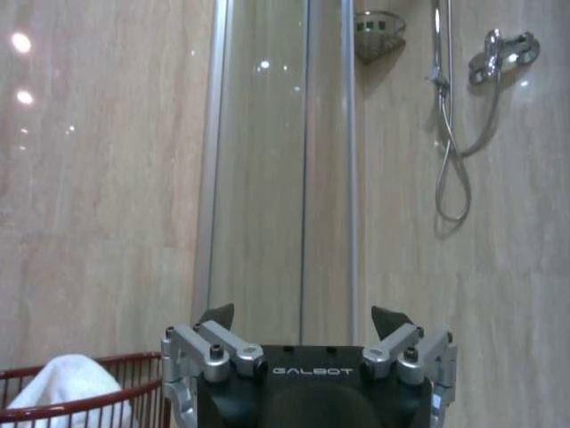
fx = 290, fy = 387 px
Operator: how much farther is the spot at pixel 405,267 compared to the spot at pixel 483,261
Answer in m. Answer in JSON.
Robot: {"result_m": 0.188}
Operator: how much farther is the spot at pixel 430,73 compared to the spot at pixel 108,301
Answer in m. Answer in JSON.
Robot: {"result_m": 0.525}
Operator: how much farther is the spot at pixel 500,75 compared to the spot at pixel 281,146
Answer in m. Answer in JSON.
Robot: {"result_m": 0.445}
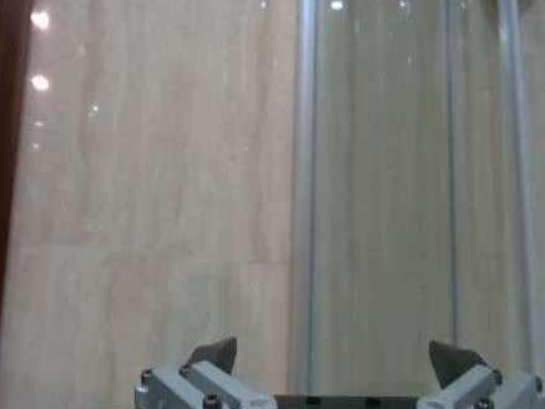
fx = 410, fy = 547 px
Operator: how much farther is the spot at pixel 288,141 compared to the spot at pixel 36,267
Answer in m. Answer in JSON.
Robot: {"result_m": 0.253}
